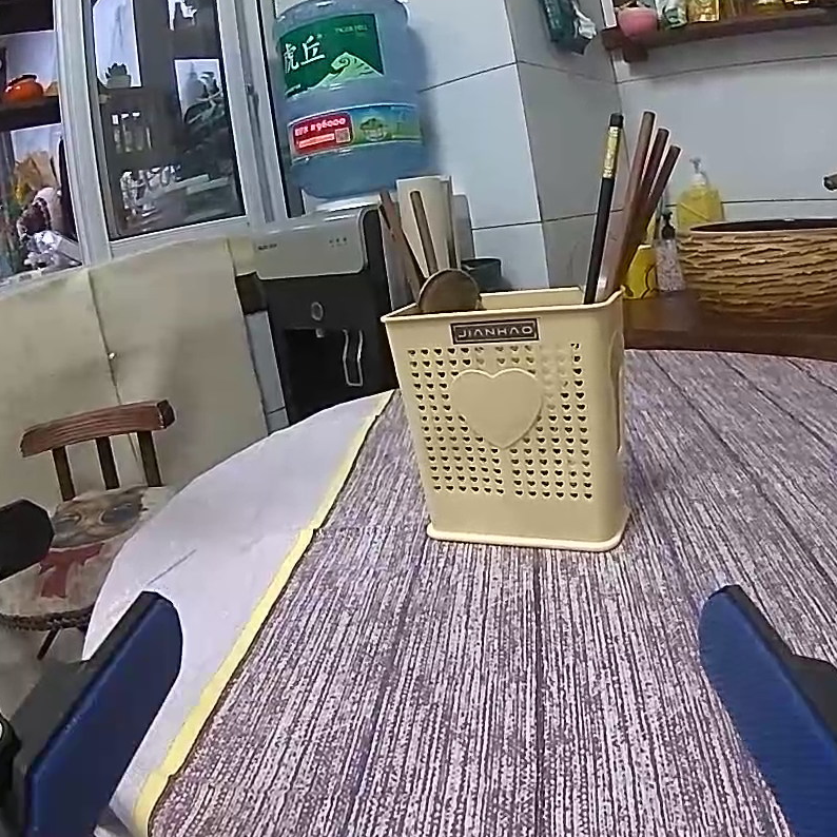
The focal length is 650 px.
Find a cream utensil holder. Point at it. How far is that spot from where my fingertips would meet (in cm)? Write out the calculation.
Where the fingertips would meet: pixel (443, 588), depth: about 12.9 cm
Cream utensil holder: pixel (516, 387), depth: about 37.5 cm
Ahead = object depth - fingertip depth = 37.5 - 12.9 = 24.6 cm
Right of the fingertips: about 4.4 cm
Down from the fingertips: about -4.9 cm
Distance = sqrt(ahead^2 + right^2 + down^2) = sqrt(24.6^2 + 4.4^2 + (-4.9)^2) = 25.5 cm
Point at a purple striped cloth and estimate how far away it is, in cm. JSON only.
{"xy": [474, 800], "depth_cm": 22.1}
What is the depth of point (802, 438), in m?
0.49
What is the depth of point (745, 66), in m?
1.10
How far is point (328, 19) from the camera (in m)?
0.98
